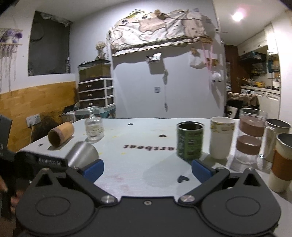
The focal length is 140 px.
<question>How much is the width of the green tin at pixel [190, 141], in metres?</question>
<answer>0.067</answer>
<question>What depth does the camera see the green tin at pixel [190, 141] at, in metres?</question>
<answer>0.311</answer>
